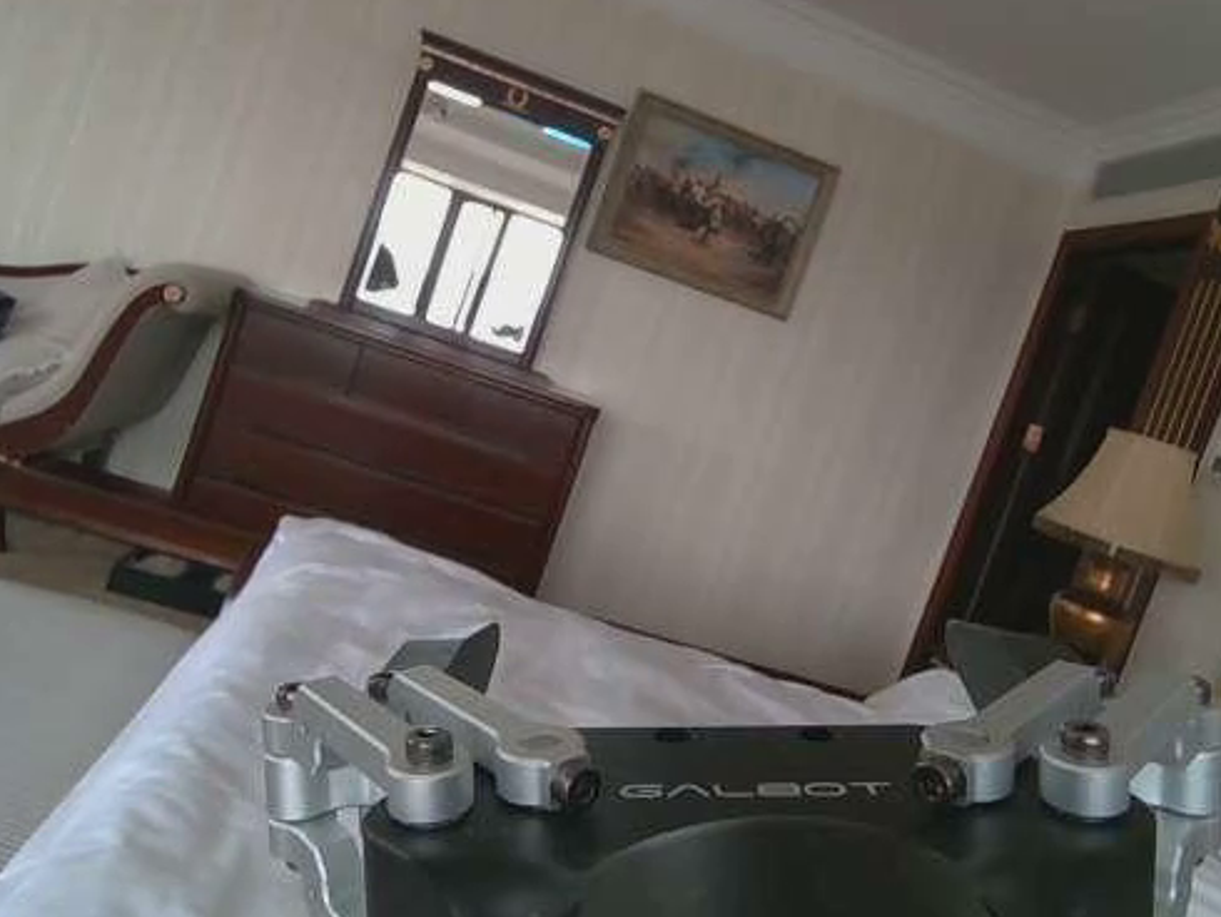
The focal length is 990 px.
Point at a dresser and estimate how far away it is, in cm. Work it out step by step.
Position in the image: (350, 417)
Edges: (207, 394), (564, 505)
Size in the image = sqrt((564 - 207)^2 + (505 - 394)^2) = 374 px
Real size ≈ 112.9 cm
Distance = focal length * real size / size in the image = 990 * 112.9 / 374 = 298.9 cm
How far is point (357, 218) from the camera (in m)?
3.40
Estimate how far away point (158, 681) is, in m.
1.32
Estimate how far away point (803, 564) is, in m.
3.83
